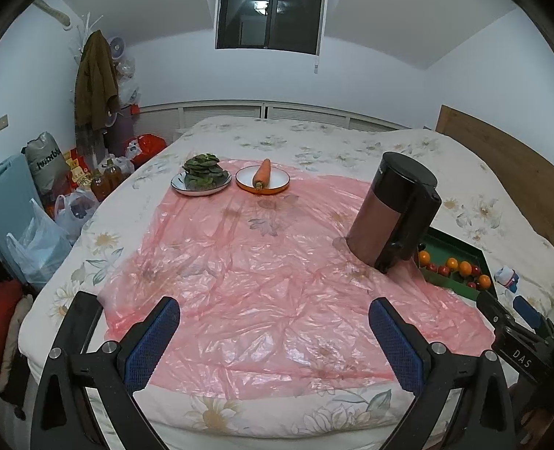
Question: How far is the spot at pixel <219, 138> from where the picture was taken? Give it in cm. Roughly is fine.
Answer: 104 centimetres

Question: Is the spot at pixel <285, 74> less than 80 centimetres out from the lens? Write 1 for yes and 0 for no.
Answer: 0

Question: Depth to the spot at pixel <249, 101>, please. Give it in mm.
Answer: 1849 millimetres

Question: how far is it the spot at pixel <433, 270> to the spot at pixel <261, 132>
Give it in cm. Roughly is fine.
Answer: 108 centimetres

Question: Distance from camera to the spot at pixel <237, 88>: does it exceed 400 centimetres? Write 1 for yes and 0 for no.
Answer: 0

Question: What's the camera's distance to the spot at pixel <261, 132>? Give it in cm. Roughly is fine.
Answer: 119 centimetres

